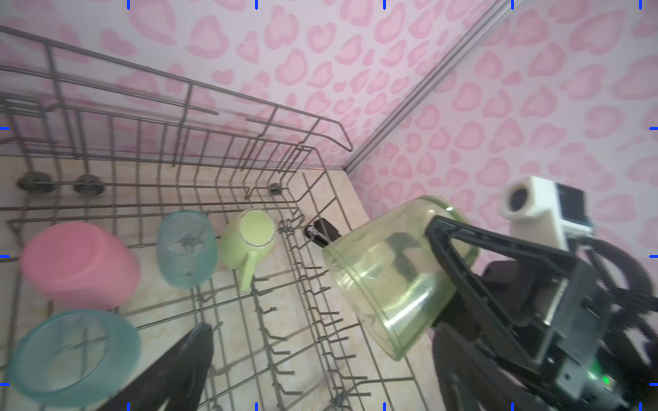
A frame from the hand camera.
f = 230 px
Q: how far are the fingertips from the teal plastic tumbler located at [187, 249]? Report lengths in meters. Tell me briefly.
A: Looks like 0.235 meters.
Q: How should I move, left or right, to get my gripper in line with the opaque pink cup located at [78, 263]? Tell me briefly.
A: Left for the opaque pink cup located at [78, 263].
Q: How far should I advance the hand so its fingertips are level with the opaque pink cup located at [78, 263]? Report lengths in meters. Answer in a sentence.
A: The opaque pink cup located at [78, 263] is 0.113 meters ahead.
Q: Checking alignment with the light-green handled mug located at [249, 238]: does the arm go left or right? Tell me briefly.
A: left
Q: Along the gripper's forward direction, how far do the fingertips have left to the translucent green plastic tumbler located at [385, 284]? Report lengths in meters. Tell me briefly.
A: 0.038 meters forward.
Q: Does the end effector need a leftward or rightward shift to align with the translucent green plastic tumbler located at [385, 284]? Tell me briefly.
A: The translucent green plastic tumbler located at [385, 284]? right.
